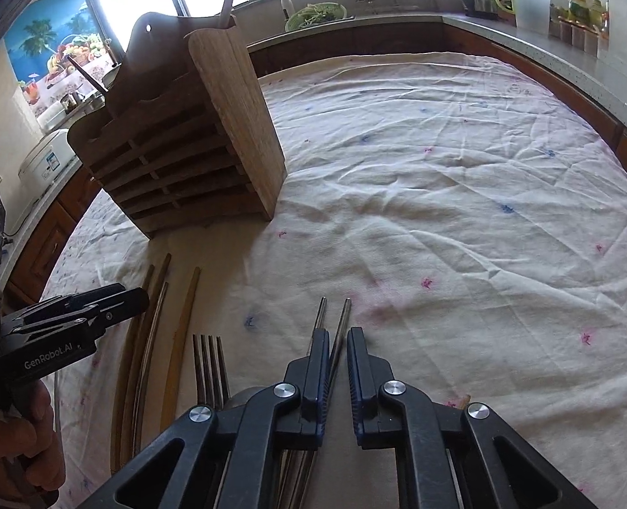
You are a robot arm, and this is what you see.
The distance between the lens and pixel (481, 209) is 5.8 inches.
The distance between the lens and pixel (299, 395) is 3.0 inches.
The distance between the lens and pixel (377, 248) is 6.0 inches.
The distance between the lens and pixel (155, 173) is 6.7 inches.
